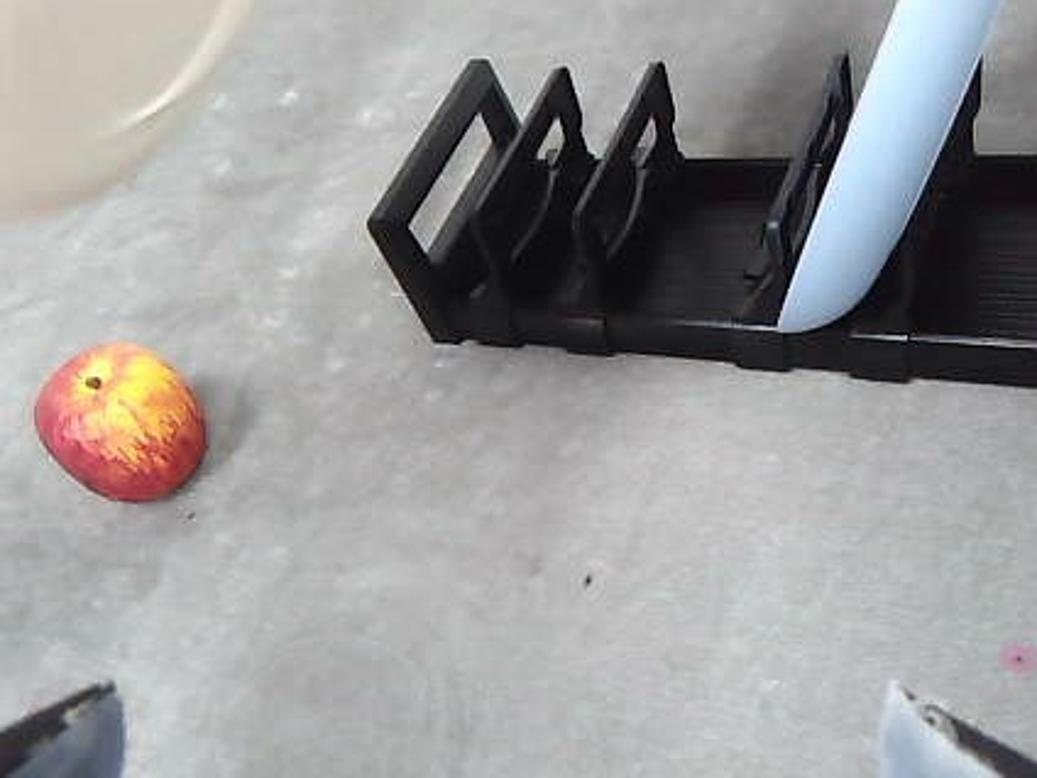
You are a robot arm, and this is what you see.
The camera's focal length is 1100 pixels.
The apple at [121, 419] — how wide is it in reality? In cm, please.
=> I'd estimate 7.6 cm.
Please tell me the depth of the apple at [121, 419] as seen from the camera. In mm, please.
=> The camera is 509 mm from the apple at [121, 419].
